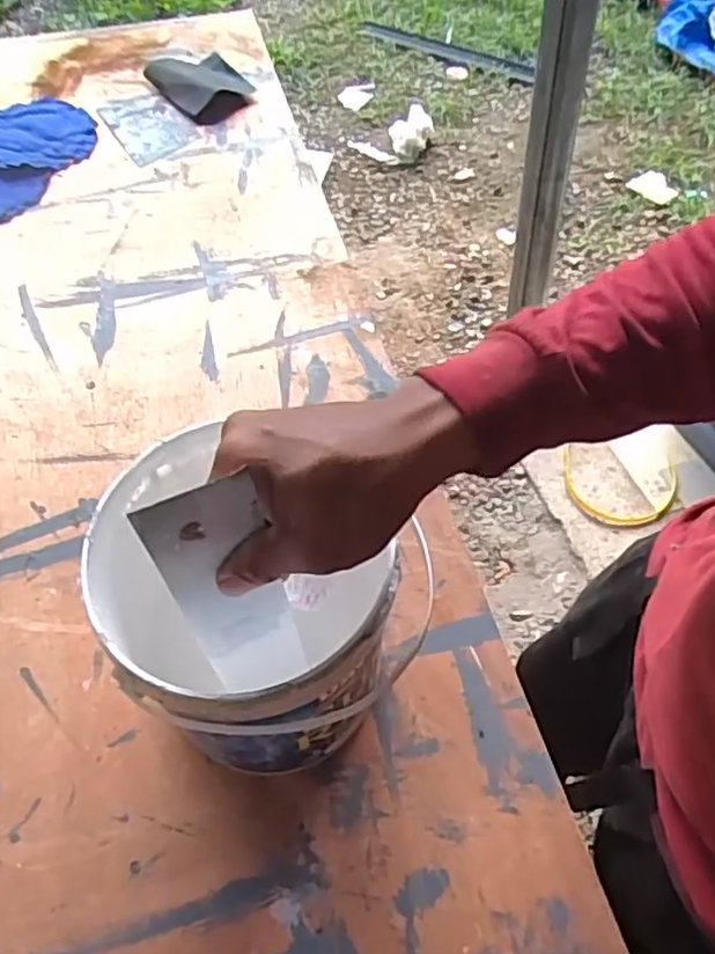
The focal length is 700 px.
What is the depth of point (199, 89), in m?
0.983
